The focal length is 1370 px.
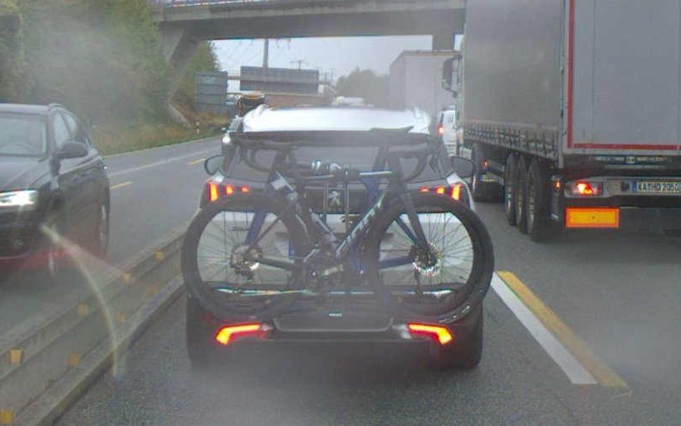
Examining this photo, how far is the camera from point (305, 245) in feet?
24.7

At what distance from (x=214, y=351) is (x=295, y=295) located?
19.4 inches

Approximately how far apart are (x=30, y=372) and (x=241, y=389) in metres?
1.18

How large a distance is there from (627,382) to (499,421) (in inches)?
53.3

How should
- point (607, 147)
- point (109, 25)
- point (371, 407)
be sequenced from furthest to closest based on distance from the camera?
point (109, 25), point (607, 147), point (371, 407)

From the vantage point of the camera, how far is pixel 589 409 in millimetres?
7305

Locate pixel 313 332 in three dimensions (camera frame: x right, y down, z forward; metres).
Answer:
(-0.14, 0.58, 7.09)

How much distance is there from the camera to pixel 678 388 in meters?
7.99

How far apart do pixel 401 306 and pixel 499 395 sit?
2.19 ft

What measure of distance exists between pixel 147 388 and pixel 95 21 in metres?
68.3

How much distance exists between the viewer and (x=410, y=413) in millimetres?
7091

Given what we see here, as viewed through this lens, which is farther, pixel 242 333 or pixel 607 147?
pixel 607 147

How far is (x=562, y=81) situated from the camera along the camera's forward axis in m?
14.7

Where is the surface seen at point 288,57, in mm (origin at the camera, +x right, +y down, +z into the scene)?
(-275, -791, 7300)

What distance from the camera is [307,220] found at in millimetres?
7345

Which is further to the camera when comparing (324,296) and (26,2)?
(26,2)

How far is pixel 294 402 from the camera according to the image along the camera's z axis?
23.3ft

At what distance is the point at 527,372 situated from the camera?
850cm

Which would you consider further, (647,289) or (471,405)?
(647,289)

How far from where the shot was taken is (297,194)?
738 centimetres

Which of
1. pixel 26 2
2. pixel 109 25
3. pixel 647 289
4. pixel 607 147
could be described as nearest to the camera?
pixel 647 289

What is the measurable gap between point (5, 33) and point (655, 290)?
1513 inches

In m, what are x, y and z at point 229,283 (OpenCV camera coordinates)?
(-0.60, 0.36, 7.42)
